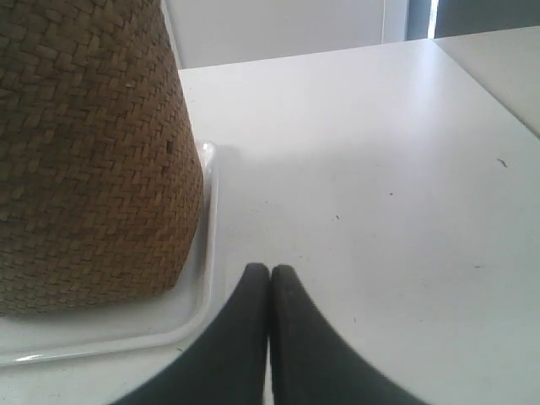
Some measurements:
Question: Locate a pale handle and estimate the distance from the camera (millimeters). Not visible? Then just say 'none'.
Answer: none

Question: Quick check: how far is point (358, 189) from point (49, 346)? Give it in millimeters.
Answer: 280 millimeters

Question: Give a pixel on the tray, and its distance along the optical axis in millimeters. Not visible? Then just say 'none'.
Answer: (110, 333), 299 millimeters

